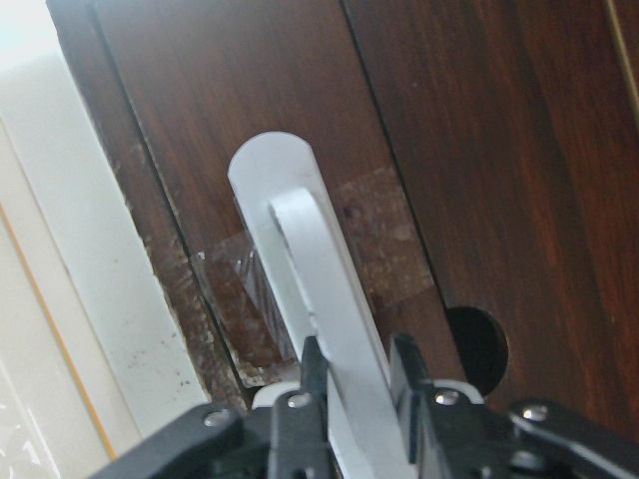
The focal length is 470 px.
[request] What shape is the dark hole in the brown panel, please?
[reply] Round, like a circle.
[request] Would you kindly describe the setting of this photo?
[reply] It shows a close view of dark brown, wood-look panels next to a pale, glossy surface.
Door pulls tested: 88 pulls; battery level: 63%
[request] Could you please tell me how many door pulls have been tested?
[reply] 88 door pulls have been tested.
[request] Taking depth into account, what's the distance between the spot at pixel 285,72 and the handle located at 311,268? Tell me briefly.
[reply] Best guess: 72 mm.
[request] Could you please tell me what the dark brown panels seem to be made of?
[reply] They seem to be made of wood, or a material with a wood-grain finish.
